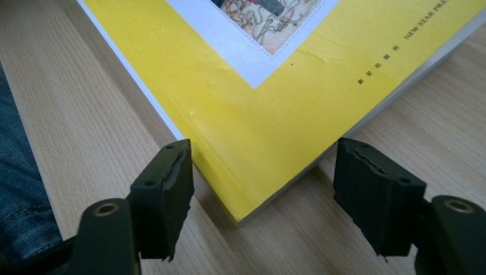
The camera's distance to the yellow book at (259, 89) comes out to 0.114 m.
